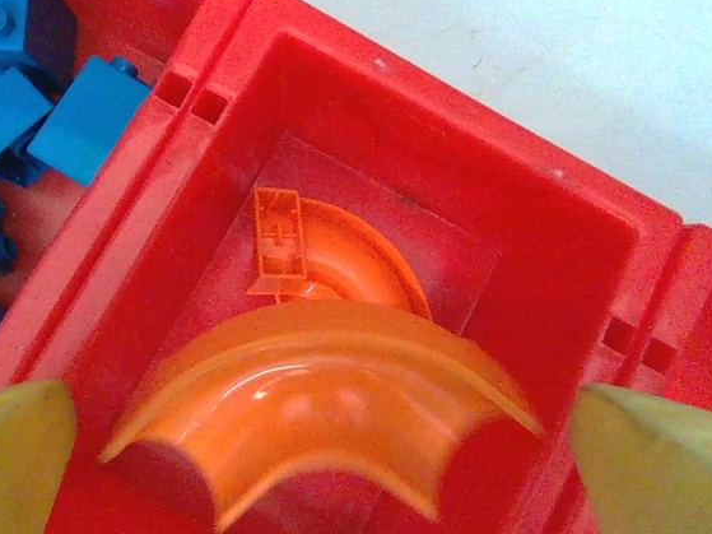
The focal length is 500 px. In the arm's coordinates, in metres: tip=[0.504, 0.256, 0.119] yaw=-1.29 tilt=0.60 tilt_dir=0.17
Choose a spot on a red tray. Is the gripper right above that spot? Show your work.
Red tray: at (217, 75)
Going straight down, the gripper lands at: (310, 373)
Error right in the image ≈ -0.024 m
Error up in the image ≈ 0.071 m
Image right, in the arm's axes = (cos(yaw), sin(yaw)) = (cos(-1.29), sin(-1.29)) = (0.277, -0.961)
Image up, in the arm's axes = (-sin(yaw), cos(yaw)) = (0.961, 0.277)
Move = error right × image right + error up × image up = -0.024 × (0.277, -0.961) + 0.071 × (0.961, 0.277) = (0.062, 0.043) m
Target = tip + move = (0.504, 0.256) + (0.062, 0.043) = (0.566, 0.299) m
Distance to move = √(0.062² + 0.043²) = 0.075 m
Lined up (within 0.02 m)? 0.075 ≥ 0.02, so no
